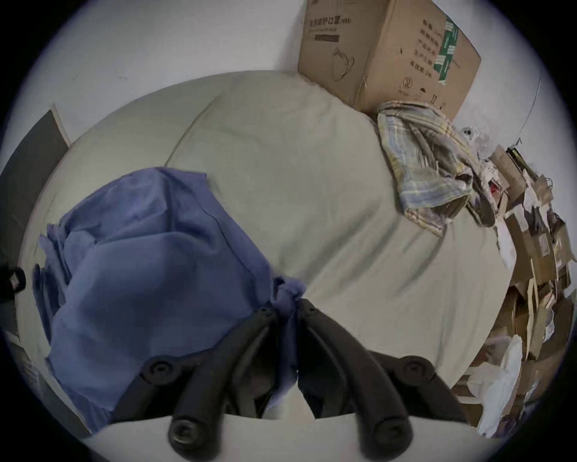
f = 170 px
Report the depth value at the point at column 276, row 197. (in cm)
18.2
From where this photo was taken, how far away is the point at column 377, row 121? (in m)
0.343
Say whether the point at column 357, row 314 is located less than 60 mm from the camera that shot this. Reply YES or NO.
NO
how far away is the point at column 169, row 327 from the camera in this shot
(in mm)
104
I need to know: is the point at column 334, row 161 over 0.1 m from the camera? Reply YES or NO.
YES
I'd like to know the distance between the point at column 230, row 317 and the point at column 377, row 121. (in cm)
49.9
